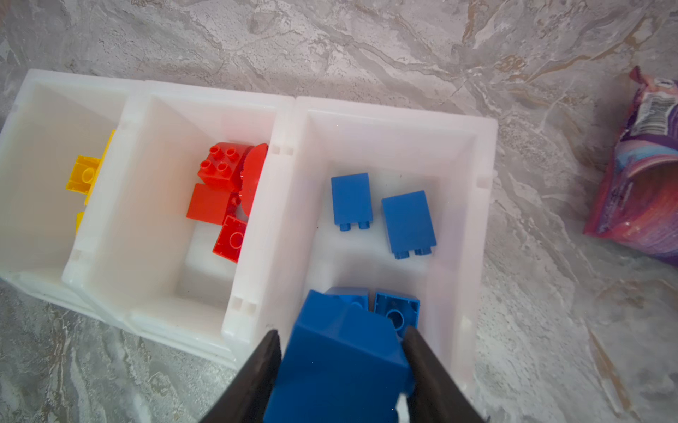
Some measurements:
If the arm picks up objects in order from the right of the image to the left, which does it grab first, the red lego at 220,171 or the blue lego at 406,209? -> the blue lego
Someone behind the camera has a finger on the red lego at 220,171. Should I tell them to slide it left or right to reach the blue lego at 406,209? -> right
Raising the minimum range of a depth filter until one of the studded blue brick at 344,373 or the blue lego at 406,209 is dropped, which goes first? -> the studded blue brick
